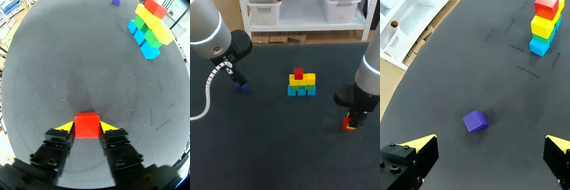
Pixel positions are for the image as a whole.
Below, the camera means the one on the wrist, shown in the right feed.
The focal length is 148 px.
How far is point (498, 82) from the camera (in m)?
0.296
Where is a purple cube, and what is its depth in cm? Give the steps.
Position in the image: (475, 120)
Endpoints: (471, 111), (479, 130)
Size in pixels = √((479 - 471)² + (130 - 111)²) = 21 px
Real size ≈ 3.7 cm
Distance from the camera = focal length × real size / size in pixels = 148 × 3.7 / 21 = 26.1 cm
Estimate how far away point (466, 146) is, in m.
0.276
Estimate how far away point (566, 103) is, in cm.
24.2
